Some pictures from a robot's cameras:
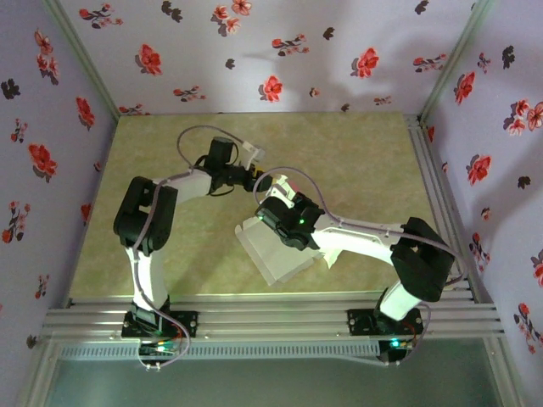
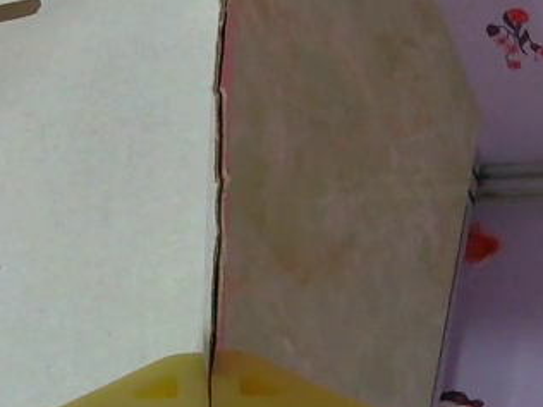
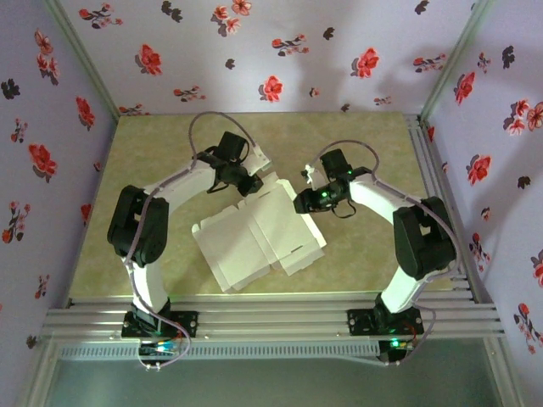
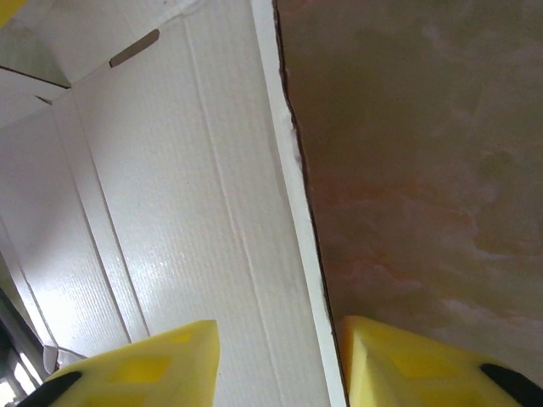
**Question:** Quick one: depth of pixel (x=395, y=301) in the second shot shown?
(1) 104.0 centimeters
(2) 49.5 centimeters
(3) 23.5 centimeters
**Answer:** 2

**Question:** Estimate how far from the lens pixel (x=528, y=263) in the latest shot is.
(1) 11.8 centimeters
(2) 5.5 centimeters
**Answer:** 1

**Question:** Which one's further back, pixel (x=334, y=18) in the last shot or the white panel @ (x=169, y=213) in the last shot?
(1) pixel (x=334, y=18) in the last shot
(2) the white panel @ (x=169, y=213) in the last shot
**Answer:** 2

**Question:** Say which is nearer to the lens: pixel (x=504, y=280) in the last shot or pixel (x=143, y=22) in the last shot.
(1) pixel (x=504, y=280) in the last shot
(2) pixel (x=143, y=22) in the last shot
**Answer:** 1

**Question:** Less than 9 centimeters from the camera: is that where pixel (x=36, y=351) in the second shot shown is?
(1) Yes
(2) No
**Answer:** 2

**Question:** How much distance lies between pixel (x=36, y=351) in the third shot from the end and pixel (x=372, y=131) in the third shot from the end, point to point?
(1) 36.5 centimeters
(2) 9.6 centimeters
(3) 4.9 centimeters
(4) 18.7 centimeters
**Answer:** 1

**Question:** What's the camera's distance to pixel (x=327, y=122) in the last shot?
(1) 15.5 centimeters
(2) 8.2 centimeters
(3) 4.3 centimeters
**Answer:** 1

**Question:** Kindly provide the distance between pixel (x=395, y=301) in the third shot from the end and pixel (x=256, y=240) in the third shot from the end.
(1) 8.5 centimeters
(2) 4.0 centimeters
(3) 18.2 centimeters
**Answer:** 3

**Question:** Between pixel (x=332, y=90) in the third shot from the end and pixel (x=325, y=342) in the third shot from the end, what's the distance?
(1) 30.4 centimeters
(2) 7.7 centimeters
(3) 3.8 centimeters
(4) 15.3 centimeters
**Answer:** 4

